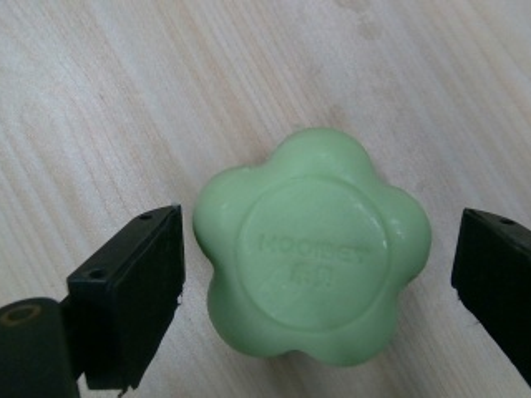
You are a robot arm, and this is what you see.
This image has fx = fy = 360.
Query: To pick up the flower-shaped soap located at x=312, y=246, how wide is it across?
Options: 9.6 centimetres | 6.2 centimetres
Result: 6.2 centimetres
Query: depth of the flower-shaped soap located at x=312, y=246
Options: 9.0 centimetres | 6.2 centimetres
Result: 9.0 centimetres
